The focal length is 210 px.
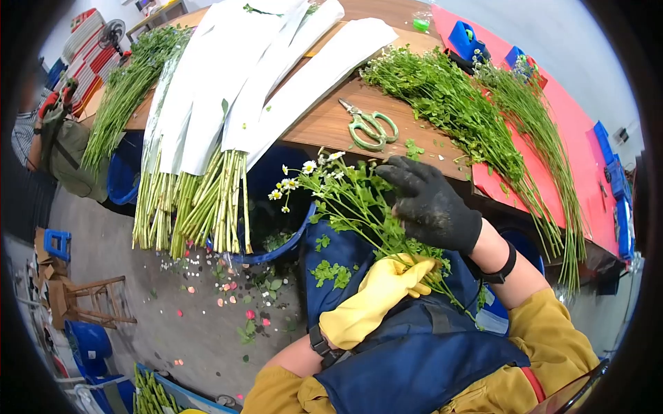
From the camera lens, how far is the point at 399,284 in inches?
11.35

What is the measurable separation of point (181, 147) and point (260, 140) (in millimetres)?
191

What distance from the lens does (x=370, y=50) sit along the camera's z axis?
0.436m

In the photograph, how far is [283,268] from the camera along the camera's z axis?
3.457 feet

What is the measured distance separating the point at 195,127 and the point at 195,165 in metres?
0.078

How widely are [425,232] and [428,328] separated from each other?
14.9 centimetres

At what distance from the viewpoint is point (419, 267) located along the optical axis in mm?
296

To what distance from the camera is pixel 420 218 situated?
0.830 ft

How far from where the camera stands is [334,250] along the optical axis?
51.3cm

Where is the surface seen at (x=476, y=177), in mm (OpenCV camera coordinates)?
(311, -62, 375)

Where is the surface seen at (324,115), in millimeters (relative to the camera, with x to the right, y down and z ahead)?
(-15, -200, 435)

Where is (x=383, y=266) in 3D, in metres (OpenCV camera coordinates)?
(0.079, 0.091, 0.310)

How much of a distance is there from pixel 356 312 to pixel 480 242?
19.7 cm

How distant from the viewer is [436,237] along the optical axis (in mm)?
246

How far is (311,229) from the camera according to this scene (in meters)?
0.567

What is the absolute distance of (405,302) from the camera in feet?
1.154

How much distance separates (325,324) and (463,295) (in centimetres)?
34.1

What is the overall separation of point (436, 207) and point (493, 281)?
15.6 centimetres
